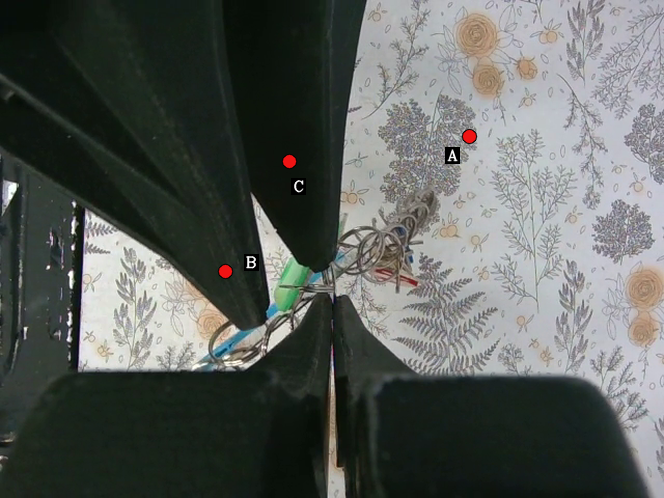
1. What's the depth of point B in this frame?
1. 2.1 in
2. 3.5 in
2.
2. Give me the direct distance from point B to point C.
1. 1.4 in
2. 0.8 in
1.
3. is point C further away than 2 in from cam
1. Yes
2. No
1.
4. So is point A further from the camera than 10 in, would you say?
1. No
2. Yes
2.
